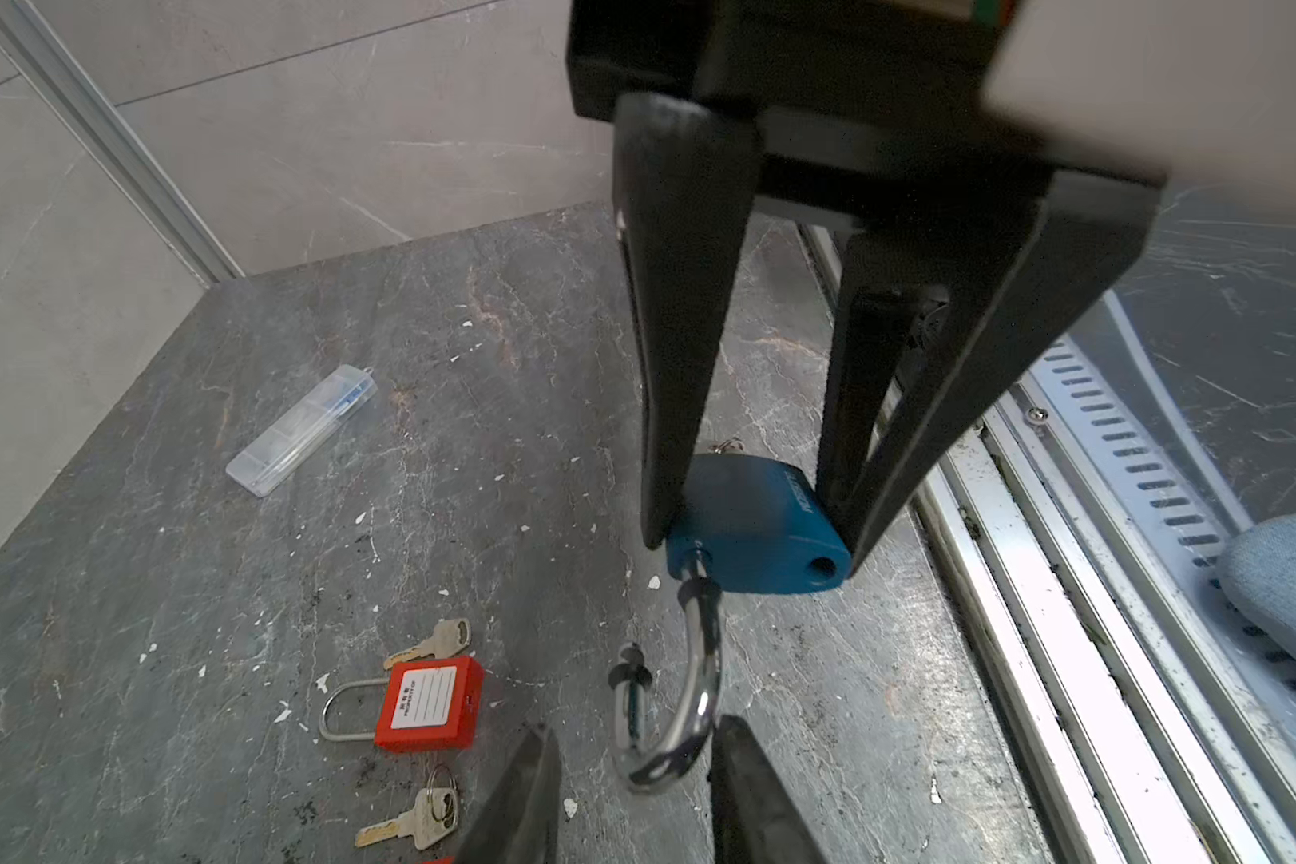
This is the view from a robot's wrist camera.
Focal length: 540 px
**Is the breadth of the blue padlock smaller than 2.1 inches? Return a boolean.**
True

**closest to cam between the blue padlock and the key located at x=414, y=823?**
The blue padlock

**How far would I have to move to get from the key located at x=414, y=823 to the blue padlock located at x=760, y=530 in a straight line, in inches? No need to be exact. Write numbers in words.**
Ten inches

